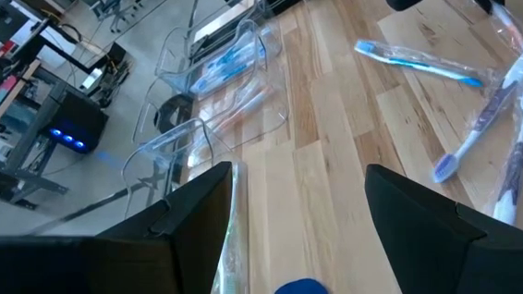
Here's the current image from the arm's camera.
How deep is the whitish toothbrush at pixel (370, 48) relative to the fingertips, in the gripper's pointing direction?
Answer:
371 mm
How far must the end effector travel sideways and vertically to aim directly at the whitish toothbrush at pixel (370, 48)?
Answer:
133 mm to the right, 18 mm up
